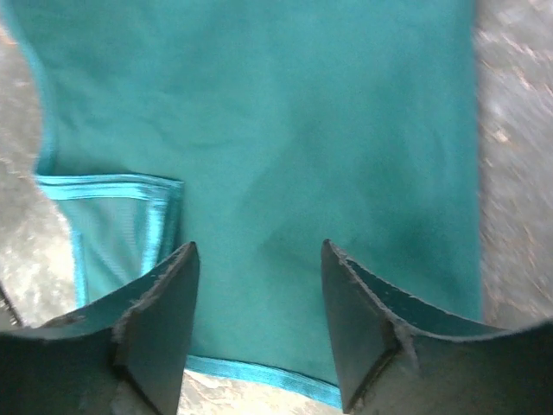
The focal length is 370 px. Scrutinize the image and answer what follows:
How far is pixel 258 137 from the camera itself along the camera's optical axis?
0.180 meters

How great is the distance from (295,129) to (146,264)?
0.376ft

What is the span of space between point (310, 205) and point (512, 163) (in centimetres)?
8.0

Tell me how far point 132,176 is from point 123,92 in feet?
0.161

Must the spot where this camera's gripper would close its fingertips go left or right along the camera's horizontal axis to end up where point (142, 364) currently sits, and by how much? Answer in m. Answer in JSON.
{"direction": "left", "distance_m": 0.023}

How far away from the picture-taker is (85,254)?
9.43 inches

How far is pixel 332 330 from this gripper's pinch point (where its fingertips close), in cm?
4.1

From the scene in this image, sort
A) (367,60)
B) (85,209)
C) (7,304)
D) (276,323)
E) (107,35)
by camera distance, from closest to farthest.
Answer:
(367,60) → (276,323) → (107,35) → (85,209) → (7,304)

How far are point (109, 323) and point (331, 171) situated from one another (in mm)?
118

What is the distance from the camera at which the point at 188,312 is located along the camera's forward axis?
0.132 m

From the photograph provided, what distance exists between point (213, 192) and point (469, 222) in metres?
0.118

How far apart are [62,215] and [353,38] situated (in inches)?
8.33

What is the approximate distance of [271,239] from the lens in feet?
0.599

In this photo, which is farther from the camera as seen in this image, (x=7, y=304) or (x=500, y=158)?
(x=7, y=304)

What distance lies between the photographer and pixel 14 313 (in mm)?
281

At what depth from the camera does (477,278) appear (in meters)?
0.148

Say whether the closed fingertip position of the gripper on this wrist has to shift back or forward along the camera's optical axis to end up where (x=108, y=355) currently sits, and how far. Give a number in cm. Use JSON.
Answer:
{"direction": "back", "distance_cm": 8.5}

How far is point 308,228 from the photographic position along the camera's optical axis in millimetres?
174

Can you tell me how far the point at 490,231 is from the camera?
0.145 metres

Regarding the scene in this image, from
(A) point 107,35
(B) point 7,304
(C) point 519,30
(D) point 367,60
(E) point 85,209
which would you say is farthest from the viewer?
(B) point 7,304

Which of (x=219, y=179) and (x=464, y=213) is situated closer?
(x=464, y=213)

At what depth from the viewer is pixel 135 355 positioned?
77 mm

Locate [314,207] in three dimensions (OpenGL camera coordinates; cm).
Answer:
(1.7, 0.0, -17.2)

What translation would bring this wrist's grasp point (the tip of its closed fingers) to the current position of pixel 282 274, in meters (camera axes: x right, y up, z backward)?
(0.010, -0.015, -0.033)

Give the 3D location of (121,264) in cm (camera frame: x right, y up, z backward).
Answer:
(-9.6, -3.5, -22.7)

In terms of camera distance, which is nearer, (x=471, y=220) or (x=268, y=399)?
(x=471, y=220)

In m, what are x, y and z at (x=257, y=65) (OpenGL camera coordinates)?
(-0.009, 0.067, -0.177)
